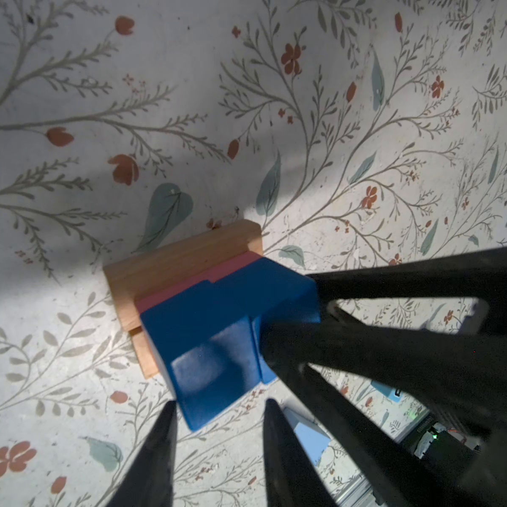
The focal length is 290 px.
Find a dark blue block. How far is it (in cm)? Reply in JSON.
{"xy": [199, 326], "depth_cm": 9.2}
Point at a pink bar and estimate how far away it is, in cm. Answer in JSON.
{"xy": [243, 259], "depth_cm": 13.2}
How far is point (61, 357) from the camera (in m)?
0.125
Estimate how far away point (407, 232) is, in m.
0.240
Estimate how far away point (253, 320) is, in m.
0.094
